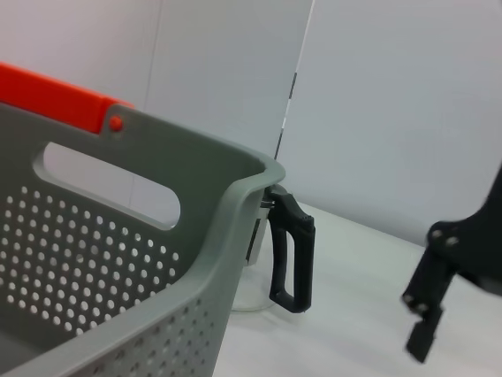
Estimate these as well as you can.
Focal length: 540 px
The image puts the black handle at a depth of 47.7 centimeters.
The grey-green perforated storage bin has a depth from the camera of 34.3 centimeters.
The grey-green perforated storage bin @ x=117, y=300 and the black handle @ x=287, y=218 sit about 18.1 centimeters from each other.
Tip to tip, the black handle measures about 10.9 centimeters.
